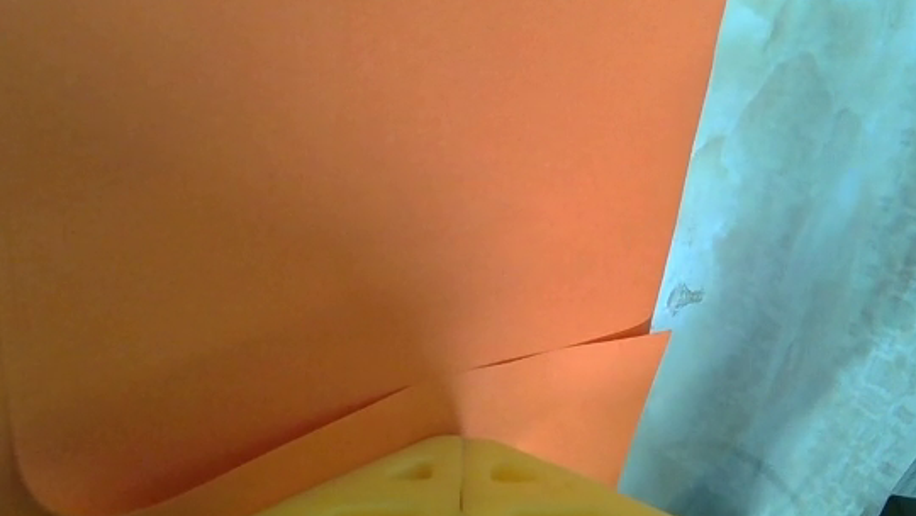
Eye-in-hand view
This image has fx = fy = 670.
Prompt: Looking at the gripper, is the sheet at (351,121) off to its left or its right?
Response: Left.

